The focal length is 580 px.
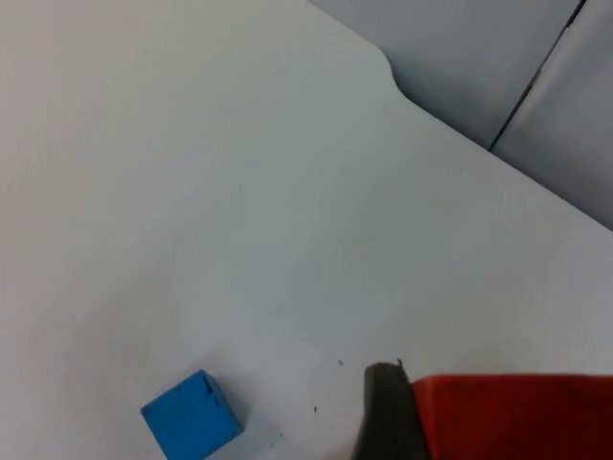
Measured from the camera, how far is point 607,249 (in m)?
0.487

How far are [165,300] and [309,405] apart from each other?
14.4 centimetres

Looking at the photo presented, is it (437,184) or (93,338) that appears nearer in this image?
(93,338)

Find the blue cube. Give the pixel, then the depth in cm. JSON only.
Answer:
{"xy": [189, 415], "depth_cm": 40.0}

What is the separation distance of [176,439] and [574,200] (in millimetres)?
407

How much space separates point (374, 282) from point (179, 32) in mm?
303

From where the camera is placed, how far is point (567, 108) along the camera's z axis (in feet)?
1.519

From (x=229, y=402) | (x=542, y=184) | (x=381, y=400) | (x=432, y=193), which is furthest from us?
(x=542, y=184)

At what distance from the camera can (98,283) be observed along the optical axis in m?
0.481

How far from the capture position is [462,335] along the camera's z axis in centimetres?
46.5

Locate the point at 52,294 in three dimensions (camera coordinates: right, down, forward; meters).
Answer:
(-0.205, 0.039, 0.478)

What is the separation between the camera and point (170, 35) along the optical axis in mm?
557

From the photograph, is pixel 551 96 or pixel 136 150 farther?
pixel 136 150

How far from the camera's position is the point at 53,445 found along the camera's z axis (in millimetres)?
442

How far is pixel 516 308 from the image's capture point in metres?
0.472

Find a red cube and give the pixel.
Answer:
(516,413)

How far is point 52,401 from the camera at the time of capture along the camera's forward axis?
0.452 meters

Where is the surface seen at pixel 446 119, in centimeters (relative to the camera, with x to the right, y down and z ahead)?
(13.9, -12.5, 57.7)

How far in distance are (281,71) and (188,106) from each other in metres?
0.092
